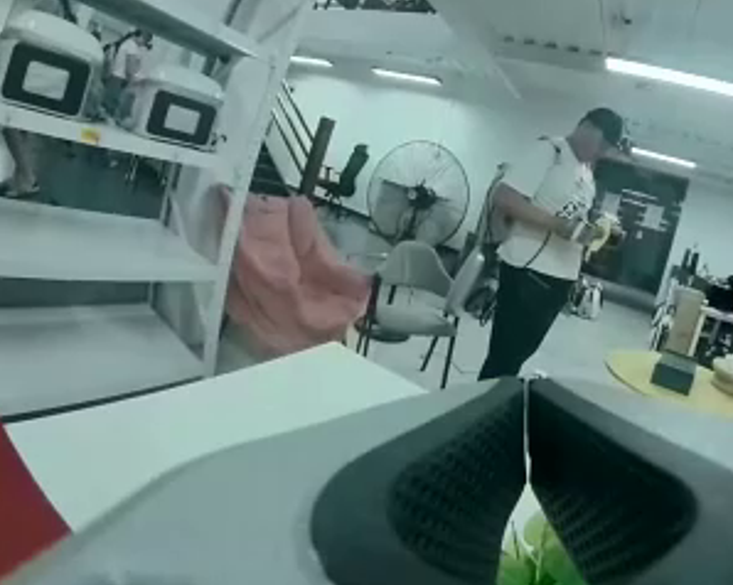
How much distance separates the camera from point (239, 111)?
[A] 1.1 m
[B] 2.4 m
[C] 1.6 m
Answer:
C
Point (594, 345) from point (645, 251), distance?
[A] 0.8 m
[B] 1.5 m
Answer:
B
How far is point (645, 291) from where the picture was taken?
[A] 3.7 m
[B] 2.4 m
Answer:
A
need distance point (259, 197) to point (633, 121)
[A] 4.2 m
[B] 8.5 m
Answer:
A
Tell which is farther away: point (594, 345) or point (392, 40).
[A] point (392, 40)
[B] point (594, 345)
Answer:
A
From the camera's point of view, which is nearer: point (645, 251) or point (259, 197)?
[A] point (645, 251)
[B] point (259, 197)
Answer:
B
